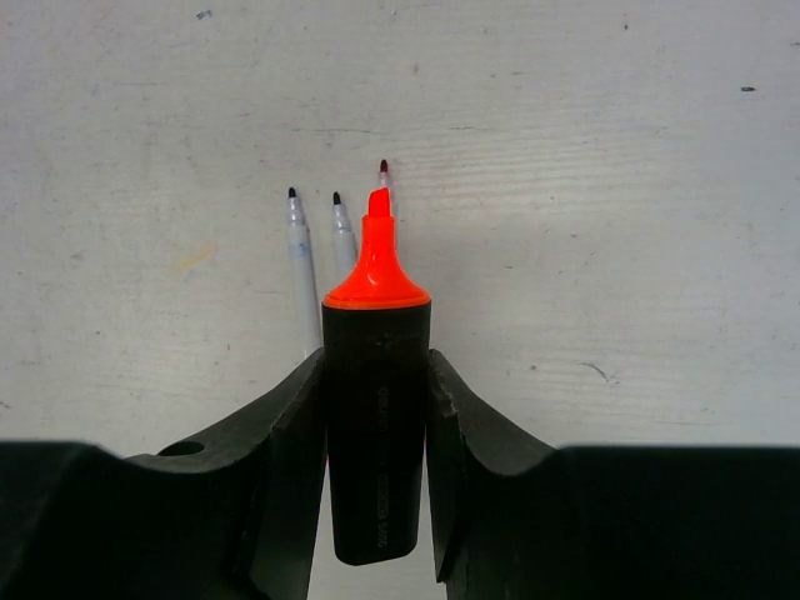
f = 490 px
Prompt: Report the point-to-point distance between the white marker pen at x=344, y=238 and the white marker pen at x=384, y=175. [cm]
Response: I'd say 3.1 centimetres.

